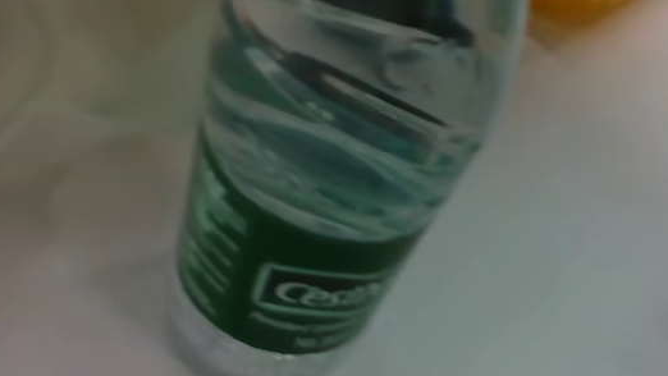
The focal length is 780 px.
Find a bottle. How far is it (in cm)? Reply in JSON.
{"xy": [352, 97], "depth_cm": 14.2}
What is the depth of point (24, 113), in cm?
25.7
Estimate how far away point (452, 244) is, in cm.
28.8
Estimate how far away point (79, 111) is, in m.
0.264
